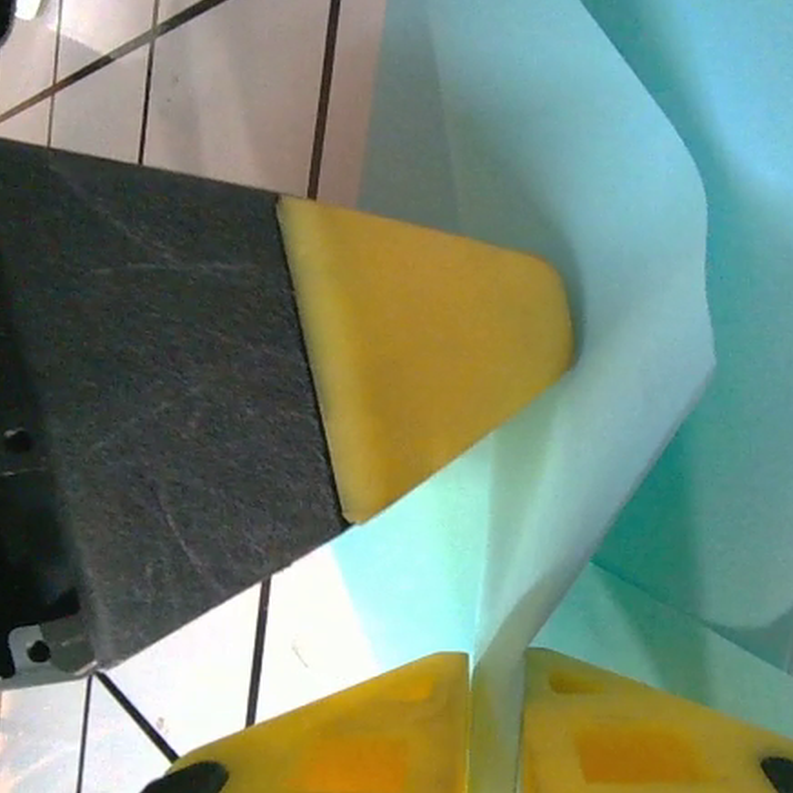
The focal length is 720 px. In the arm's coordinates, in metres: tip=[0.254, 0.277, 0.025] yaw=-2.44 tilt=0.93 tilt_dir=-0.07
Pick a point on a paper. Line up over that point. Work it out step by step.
Paper: at (619, 397)
Spot straight below the gripper: (560, 668)
Error right in the image ~ 0.013 m
Error up in the image ~ 0.037 m
Image right, in the arm's axes = (cos(yaw), sin(yaw)) = (cos(-2.44), sin(-2.44)) = (-0.764, -0.645)
Image up, in the arm's axes = (-sin(yaw), cos(yaw)) = (0.645, -0.764)
Move = error right * image right + error up * image up = 0.013 * (-0.764, -0.645) + 0.037 * (0.645, -0.764) = (0.014, -0.037) m
New position = tip + move = (0.254, 0.277) + (0.014, -0.037) = (0.268, 0.240) m
Length of the move = sqrt(0.014**2 + (-0.037)**2) = 0.040 m
Lined up before the move (within 0.02 m)? 0.040 >= 0.02, so no
